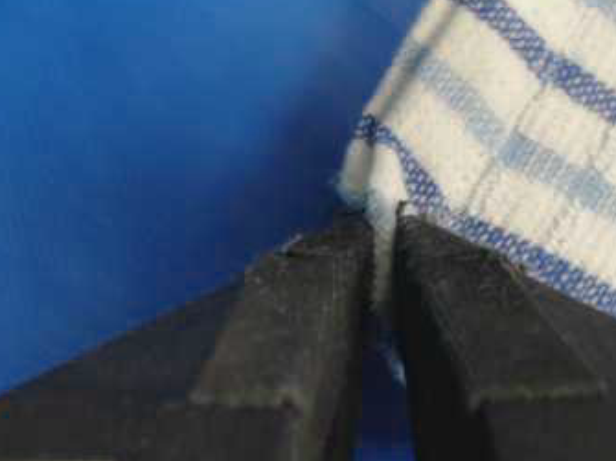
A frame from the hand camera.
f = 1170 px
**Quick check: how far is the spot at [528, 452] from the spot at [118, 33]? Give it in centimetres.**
About 11.2 centimetres

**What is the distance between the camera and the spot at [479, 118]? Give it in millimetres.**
About 168 millimetres

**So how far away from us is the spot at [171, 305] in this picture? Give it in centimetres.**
About 16.6 centimetres

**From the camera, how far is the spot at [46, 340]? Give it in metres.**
About 0.163 metres

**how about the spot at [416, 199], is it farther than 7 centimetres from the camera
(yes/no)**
Yes

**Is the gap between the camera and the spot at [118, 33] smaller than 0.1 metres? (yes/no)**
No

